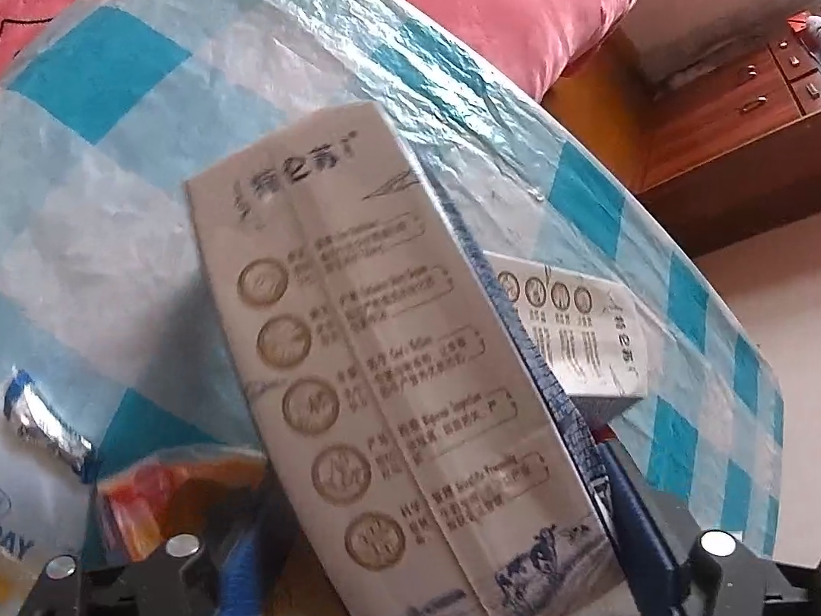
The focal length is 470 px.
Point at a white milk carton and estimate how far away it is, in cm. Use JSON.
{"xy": [447, 515], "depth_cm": 7.9}
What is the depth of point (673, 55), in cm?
180.5
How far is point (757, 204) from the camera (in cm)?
117.9
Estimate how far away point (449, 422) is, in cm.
8.4
